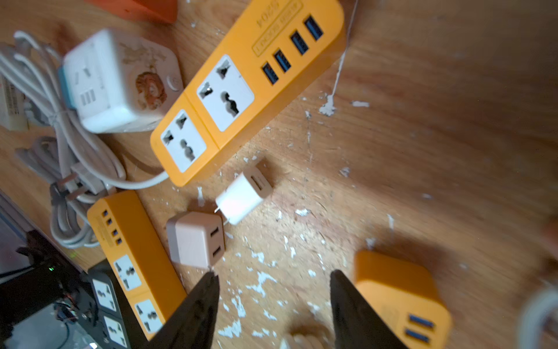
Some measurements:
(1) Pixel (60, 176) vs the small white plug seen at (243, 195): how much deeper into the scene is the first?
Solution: ~0.081 m
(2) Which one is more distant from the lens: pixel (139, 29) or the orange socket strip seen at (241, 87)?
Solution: Pixel (139, 29)
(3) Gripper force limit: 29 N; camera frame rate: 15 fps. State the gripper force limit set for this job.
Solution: 29 N
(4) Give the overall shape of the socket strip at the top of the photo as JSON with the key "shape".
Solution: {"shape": "rectangular"}
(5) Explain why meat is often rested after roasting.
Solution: Resting lets the juices settle back through the meat, so less is lost when it is carved.
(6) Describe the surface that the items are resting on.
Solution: The items are resting on a brown wooden surface with scuffs and white marks.
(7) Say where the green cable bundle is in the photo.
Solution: The bundled cable isn't green but white, and it lies on the left side of the photo.
